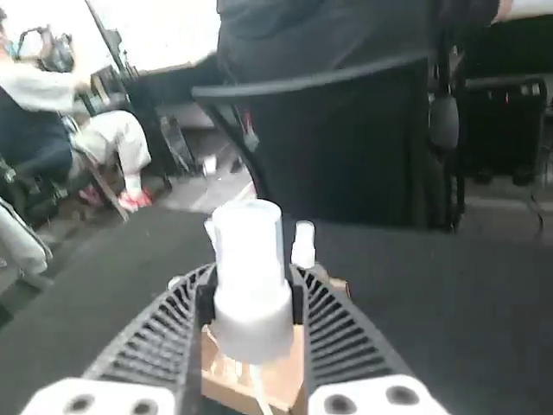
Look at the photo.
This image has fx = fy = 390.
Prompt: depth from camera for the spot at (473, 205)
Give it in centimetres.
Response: From where the picture was taken, the spot at (473, 205) is about 141.1 centimetres away.

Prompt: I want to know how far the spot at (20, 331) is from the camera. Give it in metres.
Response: In this image, the depth of the spot at (20, 331) is roughly 0.558 metres.

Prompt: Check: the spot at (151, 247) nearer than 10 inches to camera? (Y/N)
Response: N.

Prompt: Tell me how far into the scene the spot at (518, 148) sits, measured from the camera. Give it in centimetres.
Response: Relative to the camera, the spot at (518, 148) sits at a depth of 135.2 centimetres.

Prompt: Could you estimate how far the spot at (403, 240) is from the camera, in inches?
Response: The spot at (403, 240) lies at roughly 19.4 inches from the camera.

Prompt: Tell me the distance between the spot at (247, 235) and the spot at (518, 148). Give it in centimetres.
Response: The 3D distance between the spot at (247, 235) and the spot at (518, 148) comes to 150.4 centimetres.

